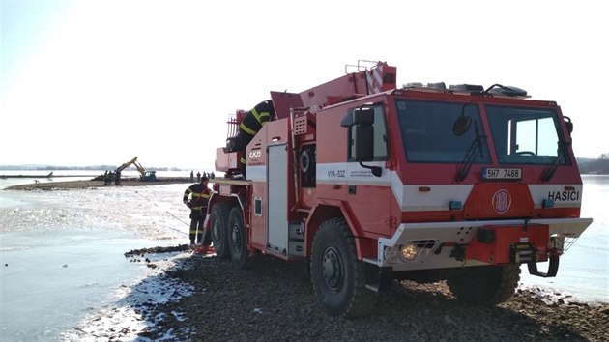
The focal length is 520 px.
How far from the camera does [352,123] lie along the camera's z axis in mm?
5145

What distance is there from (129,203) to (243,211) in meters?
17.3

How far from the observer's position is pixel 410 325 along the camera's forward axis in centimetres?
550

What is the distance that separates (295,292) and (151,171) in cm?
5147

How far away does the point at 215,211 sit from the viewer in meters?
10.4

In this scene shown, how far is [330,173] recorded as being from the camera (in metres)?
6.05

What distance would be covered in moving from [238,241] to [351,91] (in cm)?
358

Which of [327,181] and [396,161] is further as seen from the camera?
[327,181]

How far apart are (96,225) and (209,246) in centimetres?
605

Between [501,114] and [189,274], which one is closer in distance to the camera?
[501,114]

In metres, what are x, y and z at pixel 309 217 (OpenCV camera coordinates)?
(0.07, 0.58, 6.40)

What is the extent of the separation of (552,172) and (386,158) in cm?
187

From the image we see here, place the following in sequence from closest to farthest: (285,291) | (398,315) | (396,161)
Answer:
(396,161)
(398,315)
(285,291)

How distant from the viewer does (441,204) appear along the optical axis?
16.1 feet

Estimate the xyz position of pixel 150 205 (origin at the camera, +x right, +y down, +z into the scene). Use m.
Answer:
(-7.03, 1.56, 23.52)

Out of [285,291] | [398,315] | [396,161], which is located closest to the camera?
[396,161]

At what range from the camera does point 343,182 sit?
5.75 m

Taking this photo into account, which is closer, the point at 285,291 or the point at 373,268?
the point at 373,268

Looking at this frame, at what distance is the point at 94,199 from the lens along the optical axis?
88.3 ft

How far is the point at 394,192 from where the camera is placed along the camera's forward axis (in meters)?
4.88

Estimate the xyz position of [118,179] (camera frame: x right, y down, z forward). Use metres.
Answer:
(-16.89, 0.75, 46.81)

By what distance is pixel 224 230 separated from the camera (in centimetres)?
987

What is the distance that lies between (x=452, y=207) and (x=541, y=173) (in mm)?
1214
